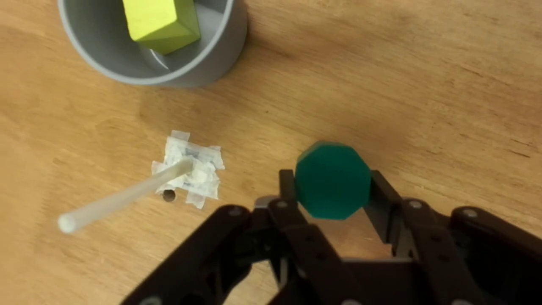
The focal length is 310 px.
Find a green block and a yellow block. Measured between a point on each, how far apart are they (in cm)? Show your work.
Green block: at (334, 186), depth: about 15.5 cm
Yellow block: at (152, 18), depth: about 16.3 cm
Difference in the image plane: about 12.8 cm
Depth difference = 16.3 - 15.5 = 0.8 cm
Straight-line distance = sqrt(difference in the image plane^2 + depth difference^2) = sqrt(12.8^2 + 0.8^2) = 12.8 cm
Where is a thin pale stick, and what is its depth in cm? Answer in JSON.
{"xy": [127, 195], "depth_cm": 13.9}
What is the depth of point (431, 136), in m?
0.184
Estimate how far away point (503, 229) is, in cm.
10.8
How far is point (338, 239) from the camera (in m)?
0.197
